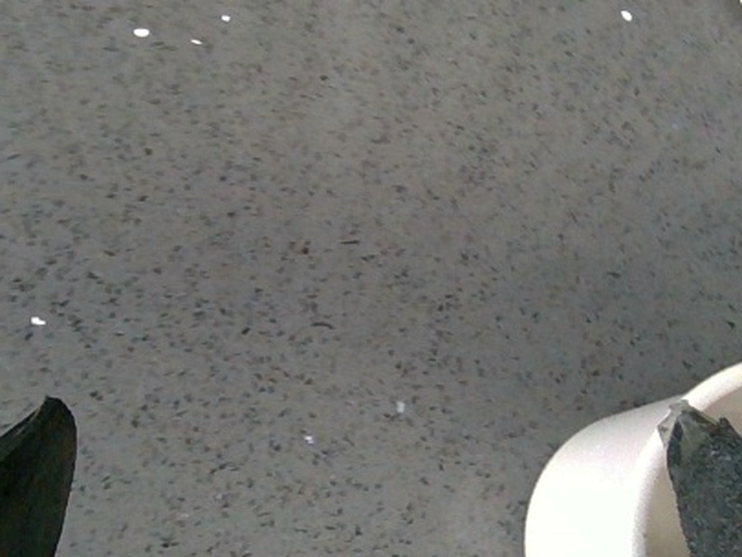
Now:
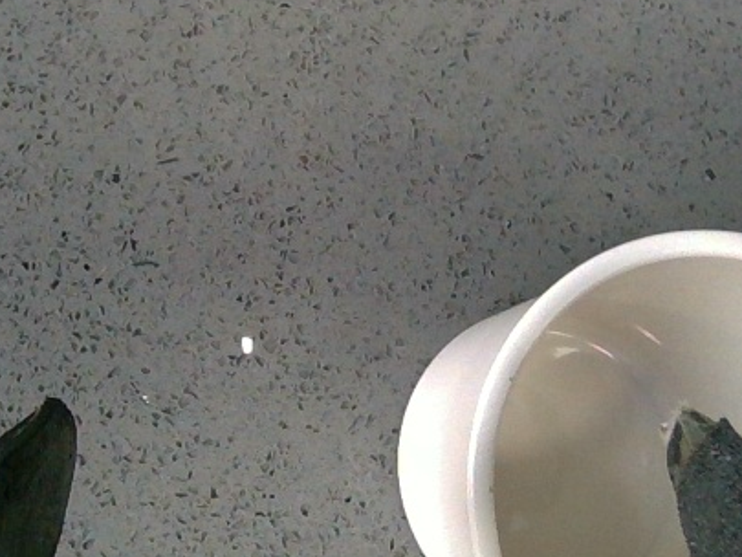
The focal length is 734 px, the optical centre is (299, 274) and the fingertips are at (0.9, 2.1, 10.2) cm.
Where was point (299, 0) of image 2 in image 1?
[472, 125]
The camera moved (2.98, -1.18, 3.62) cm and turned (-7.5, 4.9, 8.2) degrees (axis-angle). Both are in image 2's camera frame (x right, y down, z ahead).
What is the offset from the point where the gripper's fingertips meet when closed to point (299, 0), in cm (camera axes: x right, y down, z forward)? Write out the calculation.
Match in image 1: (472, 125)
Lens distortion: small
Corrected for the turn = (472, 125) rotated by (7.5, -4.9, -8.2) degrees = (382, 5)
Parallax in x = 382 − 299 = 83 px
Pixels from centre = 382 − 299 = 83 px
Depth = (focal length × move right − pixels from centre × move ahead) / parallax = (734 × 2.98 − 83 × 3.62) / 83 = (2187.32 − 300.46) / 83 = 1886.86 / 83 = 22.7 cm
Right of the camera = (x − centre x) × depth / focal length = (299 − 299) × 22.7 / 734 = 0.0 cm
Down from the camera = (y − centre y) × depth / focal length = (0 − 274) × 22.7 / 734 = -8.5 cm
From the fingertips = (right, down, depth) − fingertips = (0.0, -8.5, 22.7) − (0.9, 2.1, 10.2) = (-0.9, -10.6, 12.5) cm
Between the fingers? no
